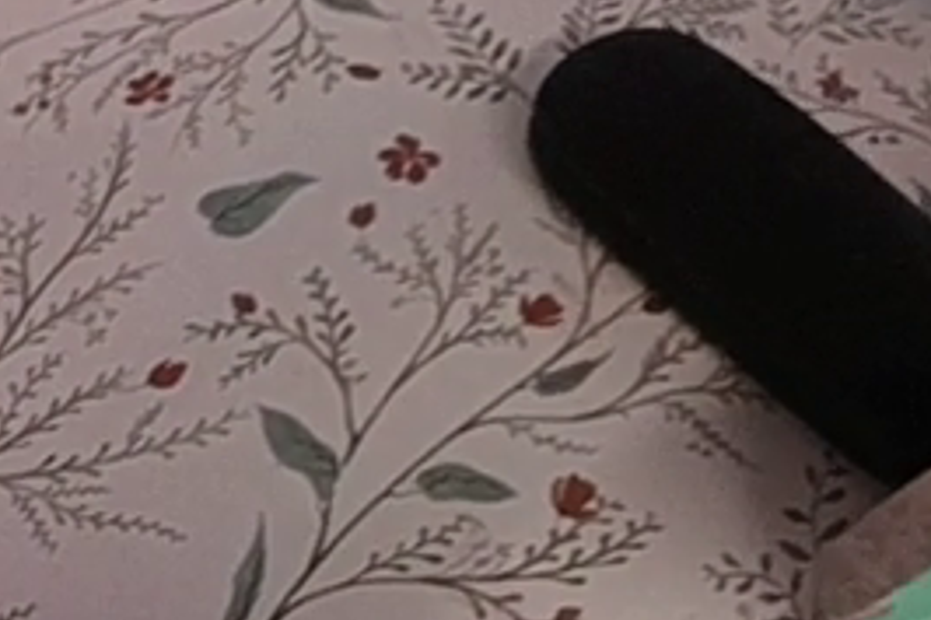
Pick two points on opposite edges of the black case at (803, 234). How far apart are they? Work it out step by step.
Physical span ≈ 6.4 cm
Edges: (712, 344), (865, 161)
Apparent span = √((865 − 712)² + (344 − 161)²) = 239 px
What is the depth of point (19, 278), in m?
0.28
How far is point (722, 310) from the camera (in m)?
0.29
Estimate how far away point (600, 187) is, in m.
0.30
